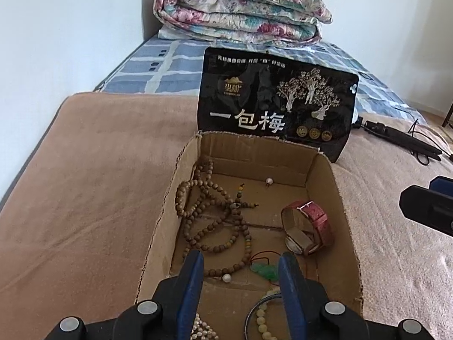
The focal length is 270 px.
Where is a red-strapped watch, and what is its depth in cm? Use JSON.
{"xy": [308, 232], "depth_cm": 25.9}
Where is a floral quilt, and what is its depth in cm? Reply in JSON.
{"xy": [239, 6], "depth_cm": 88.3}
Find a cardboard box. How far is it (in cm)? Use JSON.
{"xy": [301, 173], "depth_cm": 35.2}
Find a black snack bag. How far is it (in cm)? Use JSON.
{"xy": [256, 93], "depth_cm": 36.5}
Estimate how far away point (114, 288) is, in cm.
22.5
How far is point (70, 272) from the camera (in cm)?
22.6
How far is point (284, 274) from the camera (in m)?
0.10
